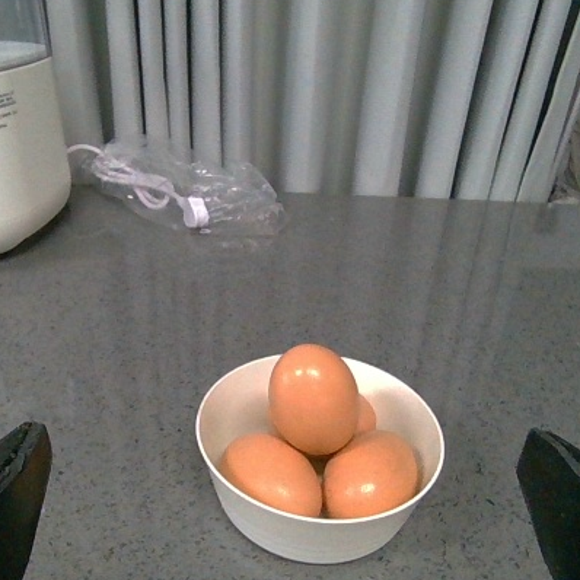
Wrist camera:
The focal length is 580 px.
Is the fingertip distance to the small white bowl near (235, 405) shorter than 0.094 m? (Y/N) N
